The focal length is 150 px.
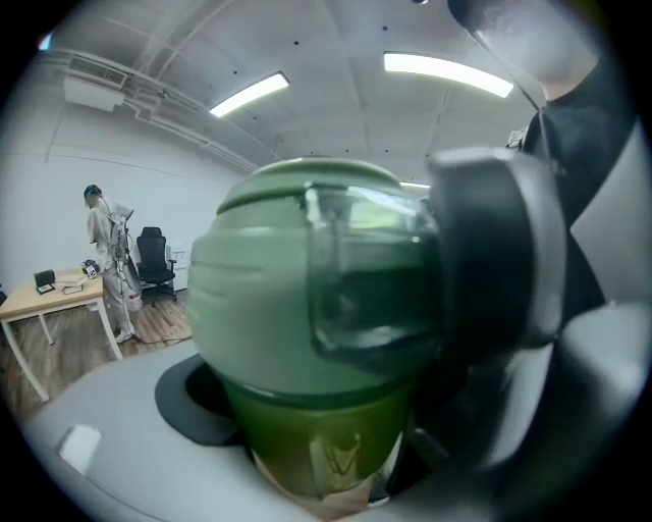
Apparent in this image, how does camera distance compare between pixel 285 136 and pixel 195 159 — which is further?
pixel 285 136

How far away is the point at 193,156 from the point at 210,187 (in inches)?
29.74

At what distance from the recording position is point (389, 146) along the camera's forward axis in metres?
3.185

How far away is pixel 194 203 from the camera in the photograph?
2487 mm

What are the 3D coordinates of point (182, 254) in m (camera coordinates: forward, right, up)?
(2.288, -2.618, 0.062)

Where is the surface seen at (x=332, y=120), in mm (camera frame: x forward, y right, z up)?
(2589, 214, 2889)

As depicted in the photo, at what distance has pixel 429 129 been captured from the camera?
222.6cm

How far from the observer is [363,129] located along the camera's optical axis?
277.7 cm

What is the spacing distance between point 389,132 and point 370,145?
0.707 m

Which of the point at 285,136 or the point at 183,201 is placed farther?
the point at 285,136

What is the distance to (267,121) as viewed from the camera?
8.609 ft

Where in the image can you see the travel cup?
(310, 449)

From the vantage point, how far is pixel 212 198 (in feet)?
9.368

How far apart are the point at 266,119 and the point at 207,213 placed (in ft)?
7.985

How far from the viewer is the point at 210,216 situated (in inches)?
114.67

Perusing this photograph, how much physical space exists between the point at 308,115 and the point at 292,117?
1.101 ft

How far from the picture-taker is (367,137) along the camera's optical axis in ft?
9.888
